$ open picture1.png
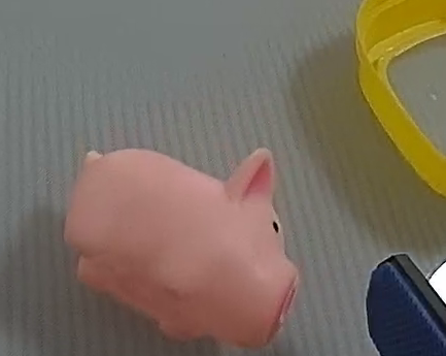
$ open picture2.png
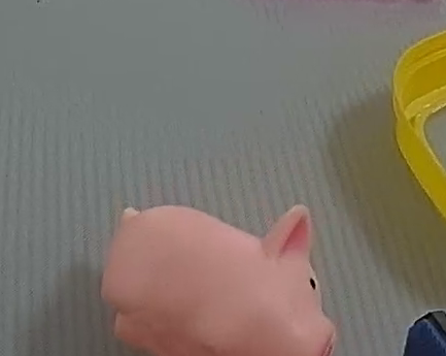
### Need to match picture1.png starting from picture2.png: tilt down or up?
down

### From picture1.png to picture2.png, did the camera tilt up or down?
up

